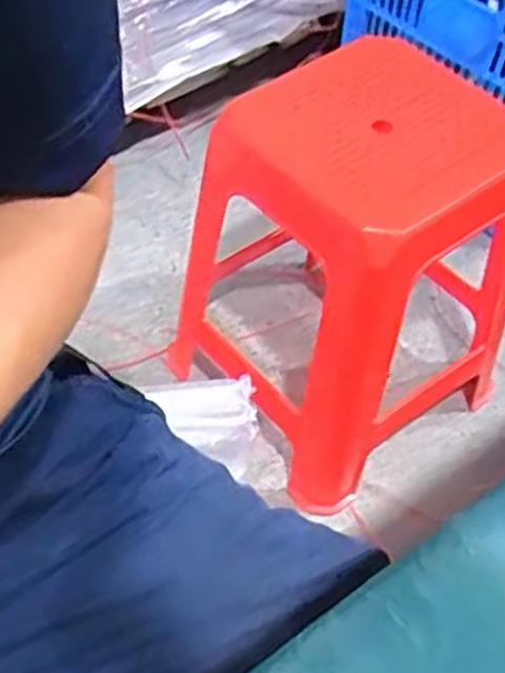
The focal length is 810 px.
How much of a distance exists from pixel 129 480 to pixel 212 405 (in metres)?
0.212

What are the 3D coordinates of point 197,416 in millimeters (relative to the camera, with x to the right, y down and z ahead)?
(-44, 64, 638)

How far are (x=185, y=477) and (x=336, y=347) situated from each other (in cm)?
48.0

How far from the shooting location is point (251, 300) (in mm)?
1310

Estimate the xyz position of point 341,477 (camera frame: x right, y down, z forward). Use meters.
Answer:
(0.114, 0.182, 1.033)

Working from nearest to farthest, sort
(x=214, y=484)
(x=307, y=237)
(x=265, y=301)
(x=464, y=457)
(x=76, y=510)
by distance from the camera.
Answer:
(x=76, y=510) < (x=214, y=484) < (x=307, y=237) < (x=464, y=457) < (x=265, y=301)

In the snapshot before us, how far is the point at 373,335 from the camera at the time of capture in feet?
2.896

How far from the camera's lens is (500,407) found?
1215 millimetres

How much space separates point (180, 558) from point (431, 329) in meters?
0.943

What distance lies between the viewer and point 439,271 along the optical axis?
3.860ft

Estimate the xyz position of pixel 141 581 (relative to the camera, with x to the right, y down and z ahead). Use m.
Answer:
(-0.056, 0.124, 0.396)

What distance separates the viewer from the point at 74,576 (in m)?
0.389

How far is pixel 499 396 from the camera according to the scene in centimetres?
122.7

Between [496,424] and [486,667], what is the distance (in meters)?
0.990

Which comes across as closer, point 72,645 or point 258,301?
point 72,645

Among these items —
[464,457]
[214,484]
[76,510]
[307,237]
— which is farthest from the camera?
[464,457]

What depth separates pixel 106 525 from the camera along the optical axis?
0.410 meters

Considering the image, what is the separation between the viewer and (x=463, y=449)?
1151 millimetres

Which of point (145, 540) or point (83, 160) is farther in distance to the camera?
point (145, 540)

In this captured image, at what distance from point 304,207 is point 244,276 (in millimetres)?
501

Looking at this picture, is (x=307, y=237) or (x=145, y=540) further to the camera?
(x=307, y=237)

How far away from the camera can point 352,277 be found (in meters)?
0.841

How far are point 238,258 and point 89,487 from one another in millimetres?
1007
